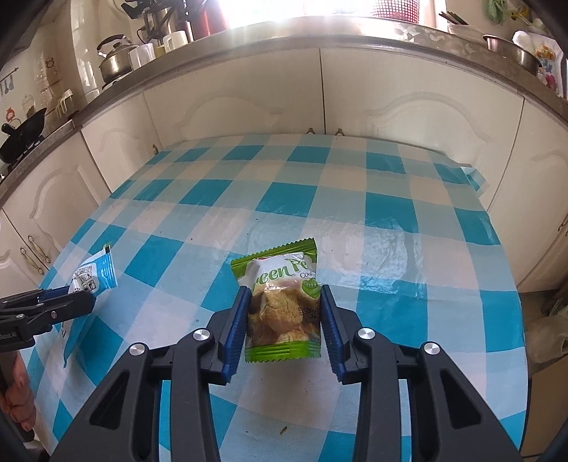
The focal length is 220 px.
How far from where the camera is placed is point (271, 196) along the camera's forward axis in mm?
247

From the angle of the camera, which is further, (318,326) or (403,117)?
(403,117)

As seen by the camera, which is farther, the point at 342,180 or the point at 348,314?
the point at 342,180

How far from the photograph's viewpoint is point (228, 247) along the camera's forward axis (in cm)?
19.9

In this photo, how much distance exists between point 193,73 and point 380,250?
44.4cm

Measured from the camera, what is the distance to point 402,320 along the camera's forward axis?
5.11 inches

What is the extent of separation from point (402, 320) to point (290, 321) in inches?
3.41

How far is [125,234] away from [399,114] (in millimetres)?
455

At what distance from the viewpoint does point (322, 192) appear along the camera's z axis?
24.3 cm

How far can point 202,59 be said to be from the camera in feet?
0.983

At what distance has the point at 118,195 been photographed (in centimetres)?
32.1

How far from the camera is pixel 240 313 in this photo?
0.096 meters

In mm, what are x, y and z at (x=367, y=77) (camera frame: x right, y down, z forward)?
(133, -249, 278)

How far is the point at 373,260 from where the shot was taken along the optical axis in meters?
0.170

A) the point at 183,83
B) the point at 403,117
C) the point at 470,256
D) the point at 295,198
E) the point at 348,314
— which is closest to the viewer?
the point at 348,314

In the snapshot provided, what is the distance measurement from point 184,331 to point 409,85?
0.433m

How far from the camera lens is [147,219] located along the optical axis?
24.9 centimetres

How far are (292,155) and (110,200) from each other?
13.18 inches

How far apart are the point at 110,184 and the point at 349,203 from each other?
0.886 metres

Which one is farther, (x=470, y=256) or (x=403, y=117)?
(x=403, y=117)

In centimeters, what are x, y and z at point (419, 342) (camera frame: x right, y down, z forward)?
(9.2, 7.5, 11.6)

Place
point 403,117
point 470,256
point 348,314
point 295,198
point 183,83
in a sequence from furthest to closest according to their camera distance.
point 183,83 → point 403,117 → point 295,198 → point 470,256 → point 348,314

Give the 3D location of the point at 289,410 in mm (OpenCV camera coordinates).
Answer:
(3, 104, 99)
